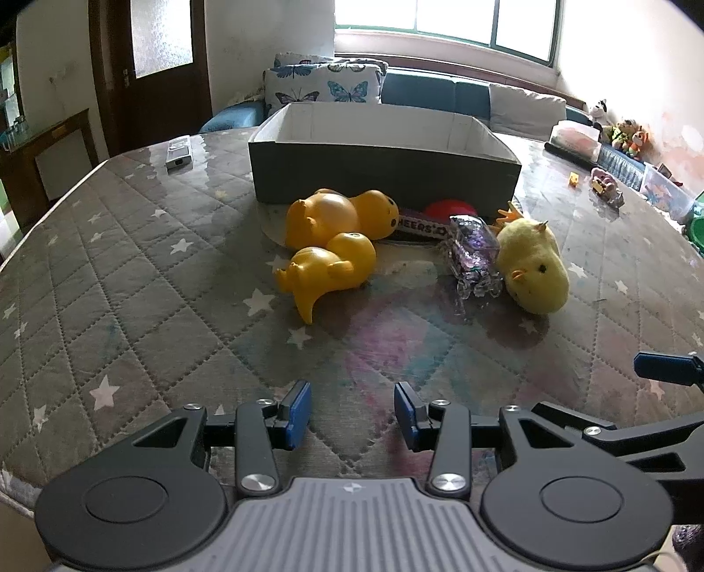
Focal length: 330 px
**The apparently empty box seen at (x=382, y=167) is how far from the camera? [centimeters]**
29.4 cm.

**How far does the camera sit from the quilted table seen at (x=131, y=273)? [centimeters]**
24.6 cm.

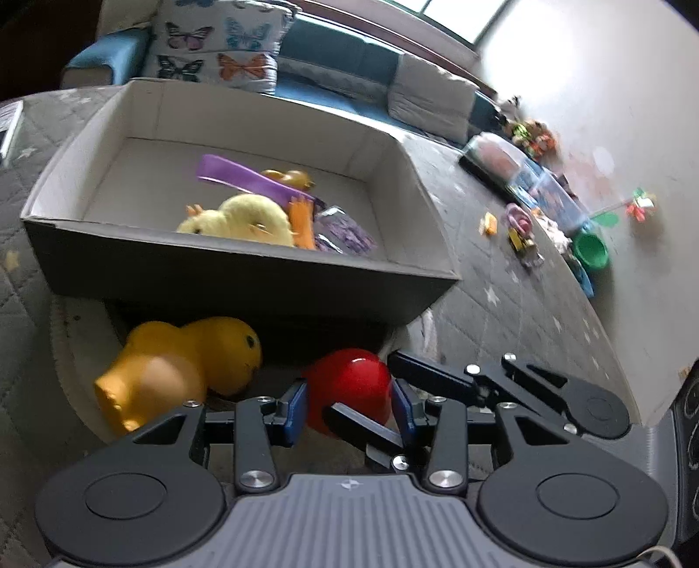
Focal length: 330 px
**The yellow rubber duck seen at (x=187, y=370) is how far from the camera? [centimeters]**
13.3 cm.

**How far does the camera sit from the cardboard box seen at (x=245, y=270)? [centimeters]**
15.9 cm.

